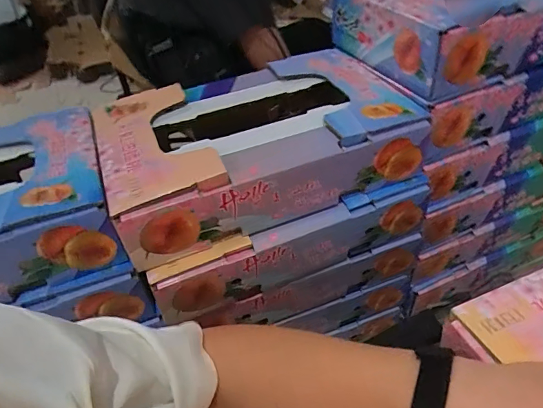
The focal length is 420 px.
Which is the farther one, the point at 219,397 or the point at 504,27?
the point at 504,27

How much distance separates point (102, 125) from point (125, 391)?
0.478 metres

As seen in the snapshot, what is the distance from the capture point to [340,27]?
0.741 metres

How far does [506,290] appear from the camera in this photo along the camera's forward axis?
1.288 feet

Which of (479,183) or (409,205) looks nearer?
(409,205)

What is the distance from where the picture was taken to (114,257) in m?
0.515

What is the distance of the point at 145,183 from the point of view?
49.0cm

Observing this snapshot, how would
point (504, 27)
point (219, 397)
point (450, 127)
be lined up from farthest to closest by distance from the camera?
point (450, 127), point (504, 27), point (219, 397)

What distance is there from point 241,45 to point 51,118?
524mm

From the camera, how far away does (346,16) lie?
28.81 inches

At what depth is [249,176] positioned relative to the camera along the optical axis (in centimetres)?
49.8

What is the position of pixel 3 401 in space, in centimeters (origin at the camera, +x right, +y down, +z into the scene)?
(-13.4, 9.9, 21.1)

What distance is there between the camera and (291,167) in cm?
50.9

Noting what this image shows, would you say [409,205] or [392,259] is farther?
[392,259]

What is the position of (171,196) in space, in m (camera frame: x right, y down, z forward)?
(-0.111, -0.008, 0.472)

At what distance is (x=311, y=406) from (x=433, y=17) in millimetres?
496

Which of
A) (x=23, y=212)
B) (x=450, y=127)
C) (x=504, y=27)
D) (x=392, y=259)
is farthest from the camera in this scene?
(x=392, y=259)

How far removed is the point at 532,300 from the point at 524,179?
470 mm

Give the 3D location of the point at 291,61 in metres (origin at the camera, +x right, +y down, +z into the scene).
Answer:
(0.035, -0.244, 0.724)

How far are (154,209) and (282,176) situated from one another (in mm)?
155

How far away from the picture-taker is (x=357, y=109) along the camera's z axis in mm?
593

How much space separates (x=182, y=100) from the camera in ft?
2.128

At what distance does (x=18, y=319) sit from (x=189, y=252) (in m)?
0.293
